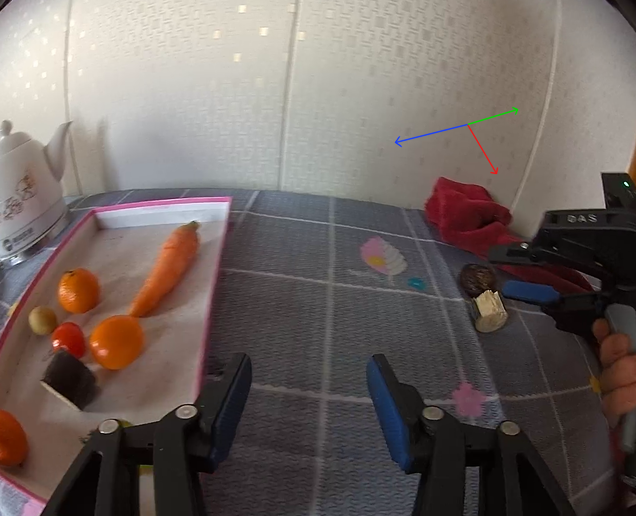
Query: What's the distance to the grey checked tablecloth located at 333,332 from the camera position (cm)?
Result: Approximately 19.3 cm.
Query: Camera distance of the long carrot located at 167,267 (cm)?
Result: Approximately 19.4 cm.
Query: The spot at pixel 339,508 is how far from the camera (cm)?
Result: Approximately 9.5 cm.
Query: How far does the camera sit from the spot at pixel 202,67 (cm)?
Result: Approximately 27.6 cm.
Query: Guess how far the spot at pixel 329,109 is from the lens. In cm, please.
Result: Approximately 32.3 cm.
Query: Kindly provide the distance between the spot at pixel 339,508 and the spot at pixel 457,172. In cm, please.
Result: Approximately 42.4 cm.
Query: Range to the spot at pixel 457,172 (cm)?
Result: Approximately 36.5 cm.
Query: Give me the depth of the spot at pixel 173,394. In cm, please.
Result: Approximately 13.2 cm.
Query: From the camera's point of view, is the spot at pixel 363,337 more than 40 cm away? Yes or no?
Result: No.
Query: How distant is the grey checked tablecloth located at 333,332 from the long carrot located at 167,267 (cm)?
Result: Approximately 13.9 cm.
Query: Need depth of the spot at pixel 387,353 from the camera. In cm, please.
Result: Approximately 18.2 cm.
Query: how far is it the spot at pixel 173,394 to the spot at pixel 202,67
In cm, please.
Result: Approximately 37.5 cm.
